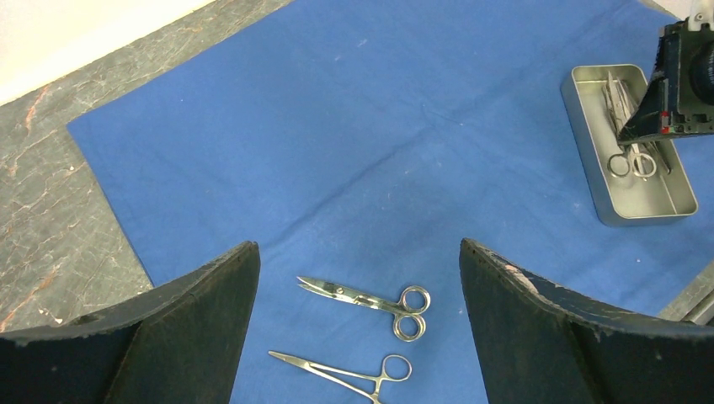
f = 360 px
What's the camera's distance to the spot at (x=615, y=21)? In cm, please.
It's roughly 50.2 centimeters from the lens.
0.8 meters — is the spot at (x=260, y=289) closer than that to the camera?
yes
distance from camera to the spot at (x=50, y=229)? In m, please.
The camera is 0.418 meters from the spot at (x=50, y=229).
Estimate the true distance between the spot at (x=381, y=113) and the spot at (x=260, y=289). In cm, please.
Straight line: 25.3 centimeters.
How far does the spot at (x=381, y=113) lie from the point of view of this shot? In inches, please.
About 18.0 inches from the camera.
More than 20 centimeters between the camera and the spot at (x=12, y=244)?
yes
